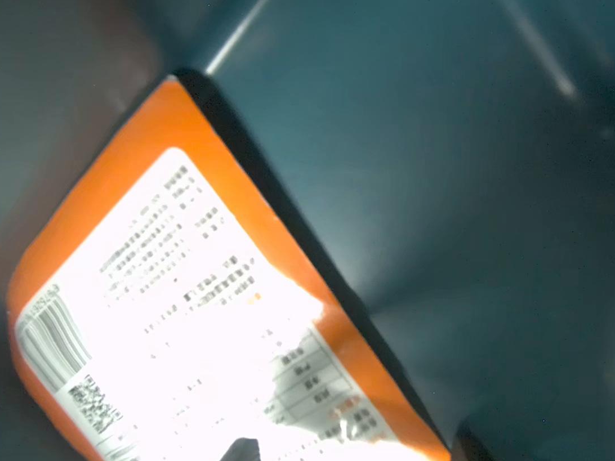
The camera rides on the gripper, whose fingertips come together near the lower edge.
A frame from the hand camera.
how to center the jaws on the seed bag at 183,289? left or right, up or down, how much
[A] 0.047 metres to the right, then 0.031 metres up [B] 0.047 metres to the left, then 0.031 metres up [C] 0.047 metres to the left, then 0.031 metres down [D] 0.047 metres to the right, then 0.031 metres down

B

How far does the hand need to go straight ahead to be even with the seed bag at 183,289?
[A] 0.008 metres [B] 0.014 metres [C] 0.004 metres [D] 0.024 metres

D

